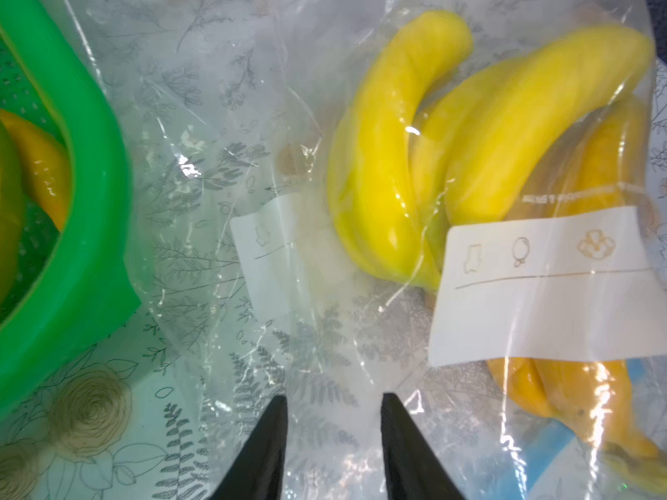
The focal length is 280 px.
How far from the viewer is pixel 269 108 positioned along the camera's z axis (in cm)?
19.9

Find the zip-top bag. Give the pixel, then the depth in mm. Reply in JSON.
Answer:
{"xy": [207, 129], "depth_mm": 190}

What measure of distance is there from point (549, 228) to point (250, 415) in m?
0.164

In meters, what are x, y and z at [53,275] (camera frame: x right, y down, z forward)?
(-0.071, 0.006, 0.070)

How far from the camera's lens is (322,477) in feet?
0.485

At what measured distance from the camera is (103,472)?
139mm

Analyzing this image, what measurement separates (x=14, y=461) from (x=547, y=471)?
277 mm

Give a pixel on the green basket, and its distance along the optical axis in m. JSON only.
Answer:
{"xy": [99, 208], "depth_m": 0.075}

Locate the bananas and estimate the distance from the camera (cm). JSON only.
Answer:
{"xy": [384, 152], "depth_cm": 12.4}

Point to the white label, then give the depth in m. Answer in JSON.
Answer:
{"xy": [549, 295], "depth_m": 0.114}

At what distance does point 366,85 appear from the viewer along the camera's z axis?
0.450ft

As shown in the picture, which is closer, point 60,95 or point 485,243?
point 60,95

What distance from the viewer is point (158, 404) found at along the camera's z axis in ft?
0.487

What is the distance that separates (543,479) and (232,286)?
20.2 centimetres

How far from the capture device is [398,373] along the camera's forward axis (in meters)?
0.164

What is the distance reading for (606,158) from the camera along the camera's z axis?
0.395ft

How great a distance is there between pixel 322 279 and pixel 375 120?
3.50 inches

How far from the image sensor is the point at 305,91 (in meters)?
0.205

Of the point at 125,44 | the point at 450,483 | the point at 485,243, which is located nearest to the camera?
the point at 450,483

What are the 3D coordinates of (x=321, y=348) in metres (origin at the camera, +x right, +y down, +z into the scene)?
(-0.007, 0.053, 0.163)

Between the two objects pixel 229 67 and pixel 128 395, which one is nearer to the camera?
pixel 128 395
